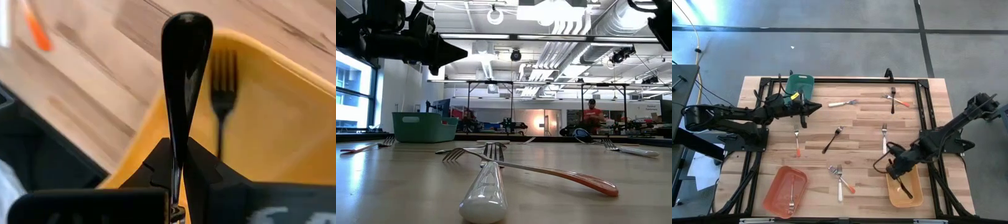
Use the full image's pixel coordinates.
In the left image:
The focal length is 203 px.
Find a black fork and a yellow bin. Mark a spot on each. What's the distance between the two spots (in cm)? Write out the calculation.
Black fork: at (223, 81), depth: about 17.1 cm
Yellow bin: at (278, 112), depth: about 16.7 cm
Offset across the image: about 5.2 cm
Depth offset = 17.1 - 16.7 = 0.4 cm
Distance = sqrt(offset across the image^2 + depth offset^2) = sqrt(5.2^2 + 0.4^2) = 5.2 cm
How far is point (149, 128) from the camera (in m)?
0.229
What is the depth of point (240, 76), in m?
0.167
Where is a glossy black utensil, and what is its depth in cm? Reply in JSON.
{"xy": [186, 69], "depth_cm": 7.0}
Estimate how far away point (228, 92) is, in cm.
17.1
